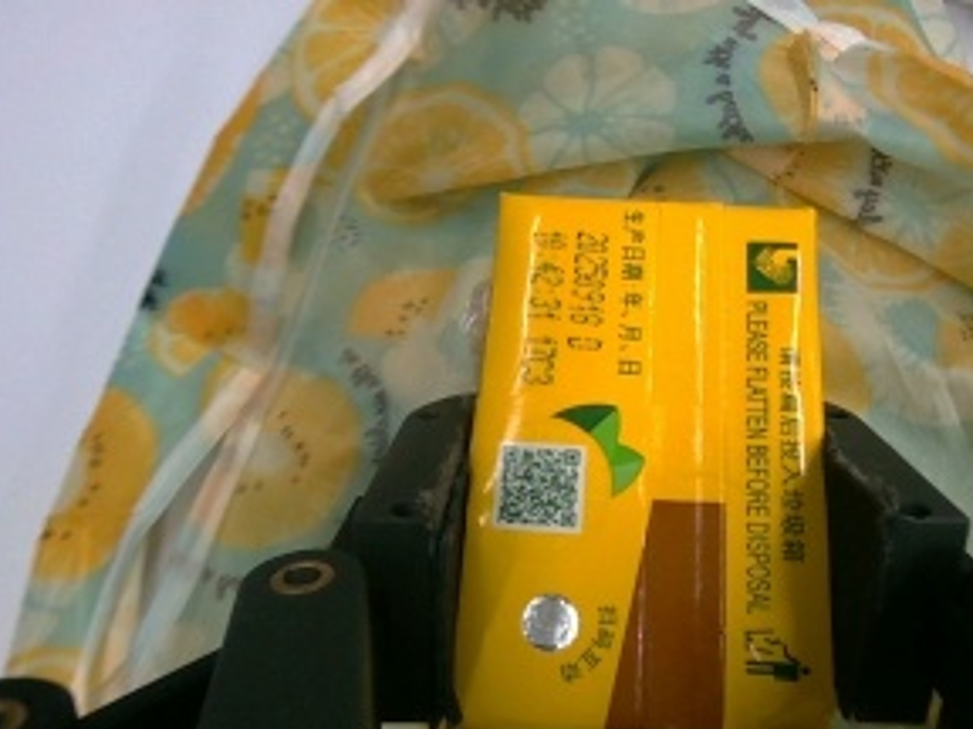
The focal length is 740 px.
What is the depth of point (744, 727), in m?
0.078
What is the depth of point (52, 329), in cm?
21.6
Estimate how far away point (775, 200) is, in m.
0.173
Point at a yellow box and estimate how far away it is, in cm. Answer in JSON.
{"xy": [643, 632], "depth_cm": 8.1}
